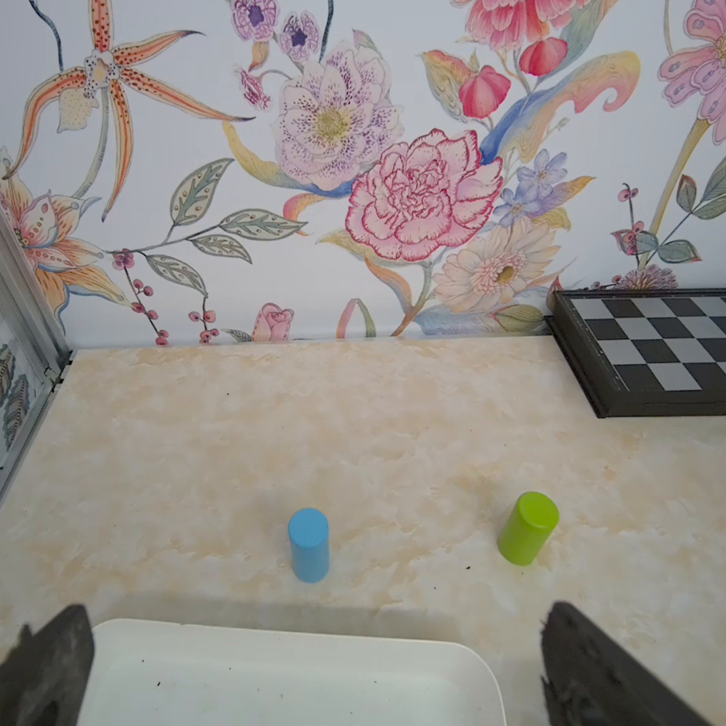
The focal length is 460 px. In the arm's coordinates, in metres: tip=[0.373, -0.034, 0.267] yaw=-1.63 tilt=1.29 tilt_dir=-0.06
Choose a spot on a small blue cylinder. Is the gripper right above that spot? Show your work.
Small blue cylinder: pixel (309, 542)
Going straight down, the gripper lands: below the picture
Error right in the picture ≈ -0.010 m
Error up in the picture ≈ 0.126 m
Picture right, in the arm's axes = (cos(yaw), sin(yaw)) = (cos(-1.63), sin(-1.63)) = (-0.059, -0.998)
Picture up, in the arm's axes = (-sin(yaw), cos(yaw)) = (0.998, -0.059)
Move = error right × picture right + error up × picture up = -0.010 × (-0.059, -0.998) + 0.126 × (0.998, -0.059) = (0.126, 0.003) m
Goal = tip + move = (0.373, -0.034) + (0.126, 0.003) = (0.499, -0.031) m
Distance to move = √(0.126² + 0.003²) = 0.126 m
Lined up (within 0.02 m)? 0.126 ≥ 0.02, so no
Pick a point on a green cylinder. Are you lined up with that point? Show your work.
Green cylinder: pixel (528, 527)
Going straight down, the gripper lands: below the picture
Error right in the picture ≈ 0.150 m
Error up in the picture ≈ 0.137 m
Picture right, in the arm's axes = (cos(yaw), sin(yaw)) = (cos(-1.63), sin(-1.63)) = (-0.059, -0.998)
Picture up, in the arm's axes = (-sin(yaw), cos(yaw)) = (0.998, -0.059)
Move = error right × picture right + error up × picture up = 0.150 × (-0.059, -0.998) + 0.137 × (0.998, -0.059) = (0.128, -0.158) m
Goal = tip + move = (0.373, -0.034) + (0.128, -0.158) = (0.501, -0.192) m
Distance to move = √(0.128² + (-0.158)²) = 0.203 m
Lined up (within 0.02 m)? 0.203 ≥ 0.02, so no
